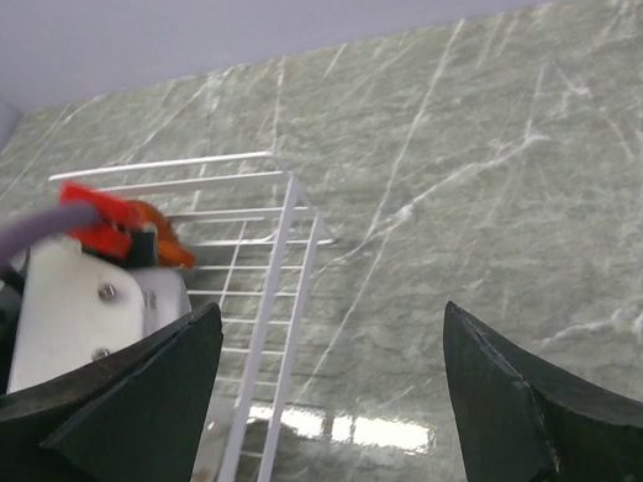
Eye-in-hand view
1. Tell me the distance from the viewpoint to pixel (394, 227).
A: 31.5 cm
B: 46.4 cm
B
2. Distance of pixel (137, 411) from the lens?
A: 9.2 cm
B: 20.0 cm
A
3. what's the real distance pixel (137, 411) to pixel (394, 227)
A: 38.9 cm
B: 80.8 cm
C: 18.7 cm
A
